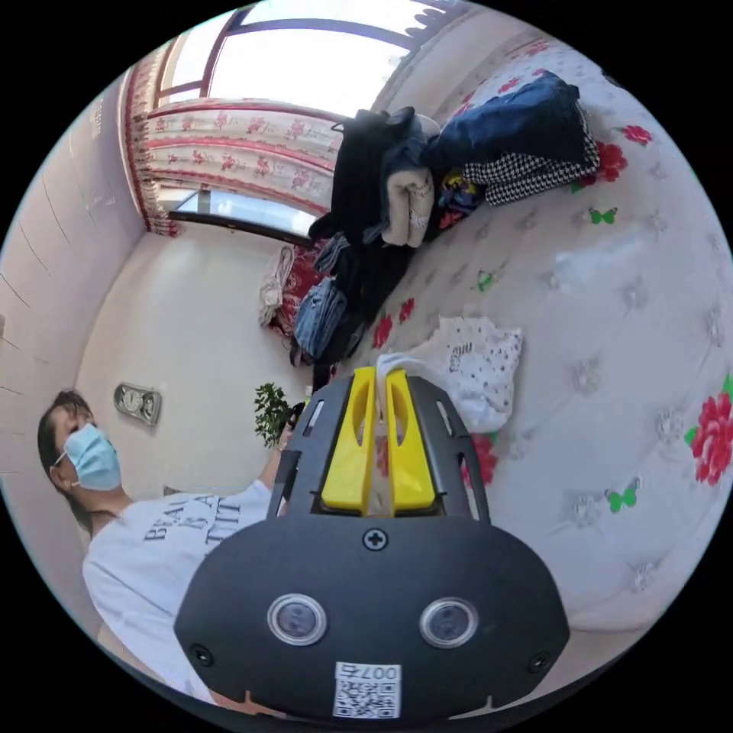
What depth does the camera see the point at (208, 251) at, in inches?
60.4 in
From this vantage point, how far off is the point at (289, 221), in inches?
57.3 in
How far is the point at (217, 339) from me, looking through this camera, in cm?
150.4 cm
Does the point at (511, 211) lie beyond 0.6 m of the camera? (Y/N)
N
